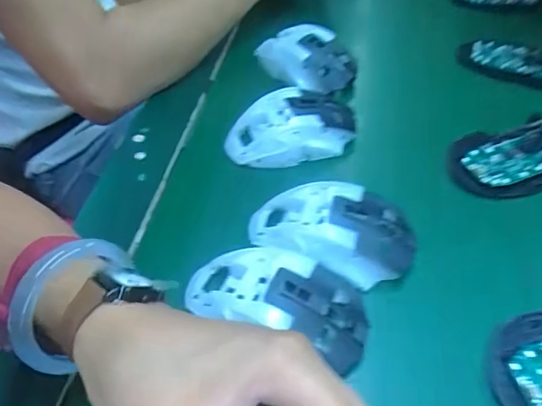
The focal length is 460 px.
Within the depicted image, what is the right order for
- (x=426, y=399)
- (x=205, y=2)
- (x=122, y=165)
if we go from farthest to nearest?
(x=122, y=165)
(x=205, y=2)
(x=426, y=399)

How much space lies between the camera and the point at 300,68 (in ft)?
1.492

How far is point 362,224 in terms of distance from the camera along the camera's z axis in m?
0.312

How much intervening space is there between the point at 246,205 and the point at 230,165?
0.048m

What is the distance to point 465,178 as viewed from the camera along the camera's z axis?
0.374 meters

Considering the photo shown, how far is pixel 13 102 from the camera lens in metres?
0.558

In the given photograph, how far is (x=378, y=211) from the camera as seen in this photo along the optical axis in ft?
1.071

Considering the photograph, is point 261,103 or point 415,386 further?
point 261,103

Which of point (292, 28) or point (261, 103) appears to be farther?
point (292, 28)

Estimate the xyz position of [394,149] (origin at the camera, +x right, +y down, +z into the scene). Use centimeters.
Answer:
(27.0, -11.7, 99.6)

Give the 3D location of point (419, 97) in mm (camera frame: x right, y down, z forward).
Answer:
(302, -214, 922)

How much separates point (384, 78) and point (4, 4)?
0.654 m

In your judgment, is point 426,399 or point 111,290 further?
point 426,399

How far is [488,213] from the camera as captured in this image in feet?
1.173

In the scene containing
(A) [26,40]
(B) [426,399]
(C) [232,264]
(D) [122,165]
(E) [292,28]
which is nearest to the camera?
(B) [426,399]

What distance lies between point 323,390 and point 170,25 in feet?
1.953

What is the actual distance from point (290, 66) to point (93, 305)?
0.326m

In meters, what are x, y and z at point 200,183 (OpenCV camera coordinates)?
(-0.066, -0.019, 0.438)

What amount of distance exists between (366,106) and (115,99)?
0.618m

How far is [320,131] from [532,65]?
262mm

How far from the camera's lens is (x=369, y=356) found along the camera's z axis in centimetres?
27.6

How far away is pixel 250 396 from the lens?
16.7 centimetres

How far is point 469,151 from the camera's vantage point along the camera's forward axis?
38.6cm
